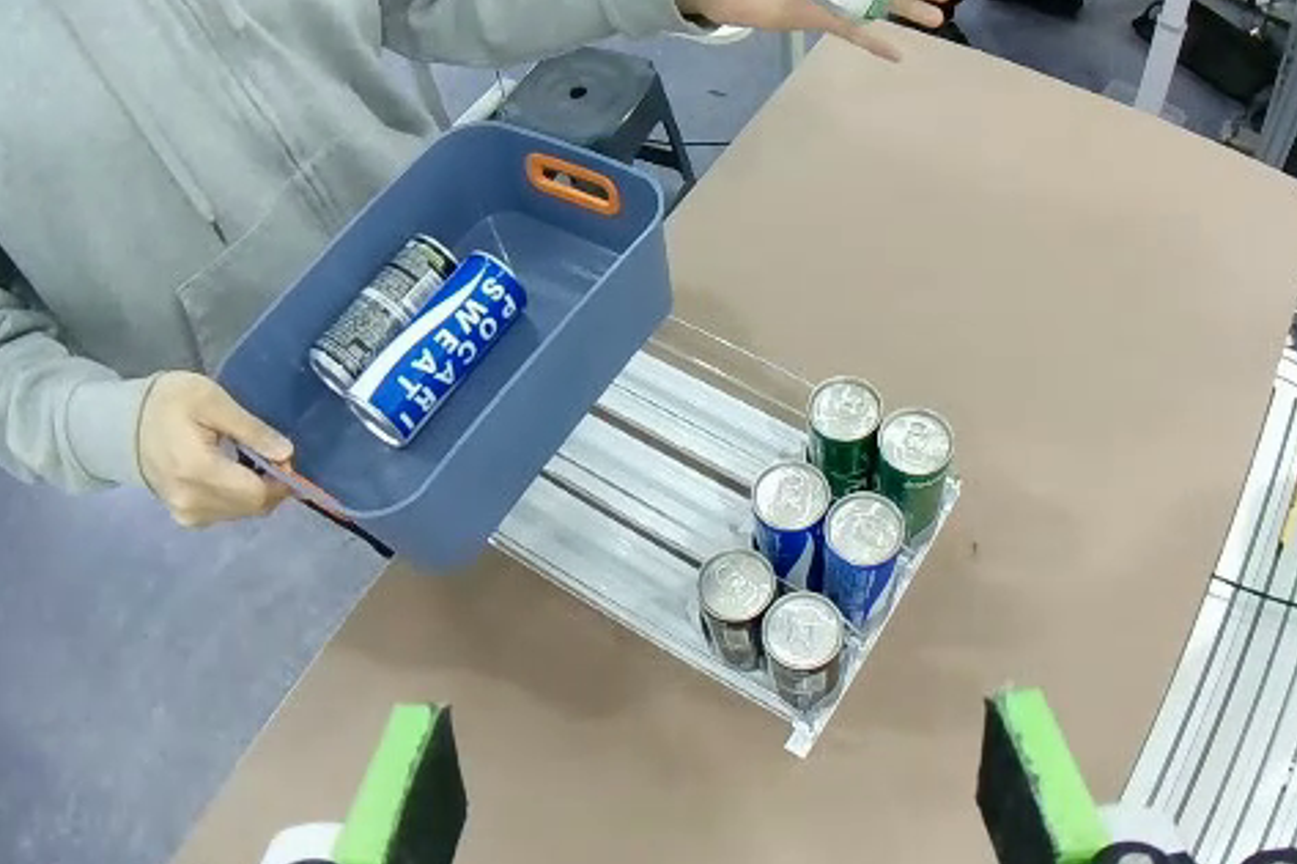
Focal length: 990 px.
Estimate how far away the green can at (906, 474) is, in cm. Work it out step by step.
Physical size ≈ 4.6 cm
Opposite edges: (878, 474), (947, 474)
Size in pixels = 947 - 878 = 69 px
Distance = focal length · physical size / size in pixels = 990 · 4.6 / 69 = 66.0 cm
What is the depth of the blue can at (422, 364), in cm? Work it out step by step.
Physical size ≈ 14.6 cm
Opposite edges: (367, 427), (509, 267)
Size in pixels = √((509 - 367)² + (427 - 267)²) = 214 px
Distance = focal length · physical size / size in pixels = 990 · 14.6 / 214 = 67.5 cm
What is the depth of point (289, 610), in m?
1.735
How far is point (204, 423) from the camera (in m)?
0.533
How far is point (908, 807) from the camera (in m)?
0.659
